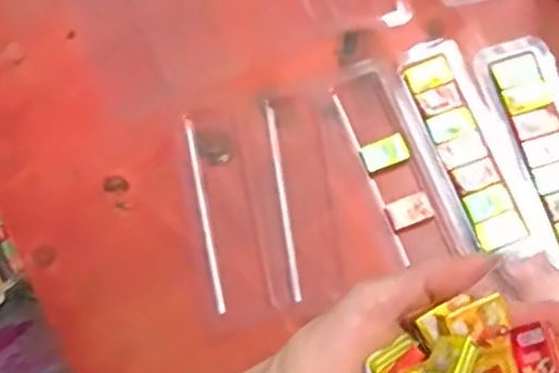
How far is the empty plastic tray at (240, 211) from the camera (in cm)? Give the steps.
Edges: (225, 107), (264, 314)
True size ~ 12.3 cm
Size in pixels = sqrt((264 - 225)**2 + (314 - 107)**2) = 211 px
Focal length ~ 700 px
Depth = focal length * true size / size in pixels = 700 * 12.3 / 211 = 40.8 cm
